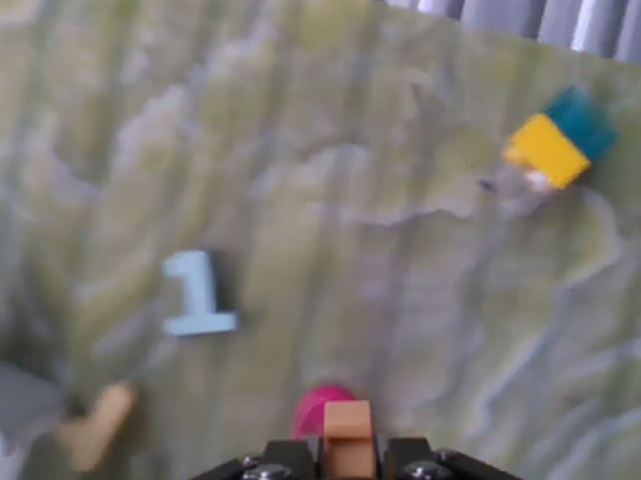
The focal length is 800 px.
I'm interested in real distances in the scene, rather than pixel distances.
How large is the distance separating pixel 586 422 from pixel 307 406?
0.469ft

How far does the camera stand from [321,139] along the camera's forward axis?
1.333 ft

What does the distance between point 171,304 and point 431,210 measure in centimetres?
14.1

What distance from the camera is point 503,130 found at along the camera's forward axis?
1.318 feet

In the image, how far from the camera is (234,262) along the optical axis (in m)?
0.412

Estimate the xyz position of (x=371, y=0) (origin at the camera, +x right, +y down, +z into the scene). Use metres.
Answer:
(0.025, -0.120, 0.401)

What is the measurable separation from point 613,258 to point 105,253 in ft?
0.846

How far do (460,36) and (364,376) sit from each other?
179 mm

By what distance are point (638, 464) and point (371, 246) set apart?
177mm

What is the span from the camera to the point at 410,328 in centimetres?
40.9

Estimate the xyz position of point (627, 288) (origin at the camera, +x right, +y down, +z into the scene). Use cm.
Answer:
(15.6, 2.5, 40.3)

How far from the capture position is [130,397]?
407 mm

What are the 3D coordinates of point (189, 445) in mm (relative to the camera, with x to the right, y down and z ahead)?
(-67, 105, 418)

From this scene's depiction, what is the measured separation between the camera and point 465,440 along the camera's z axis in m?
0.410

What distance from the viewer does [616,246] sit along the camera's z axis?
0.402 m

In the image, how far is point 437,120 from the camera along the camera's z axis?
403mm

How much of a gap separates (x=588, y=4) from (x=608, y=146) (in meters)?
0.080

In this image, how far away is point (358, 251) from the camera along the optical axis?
409 millimetres
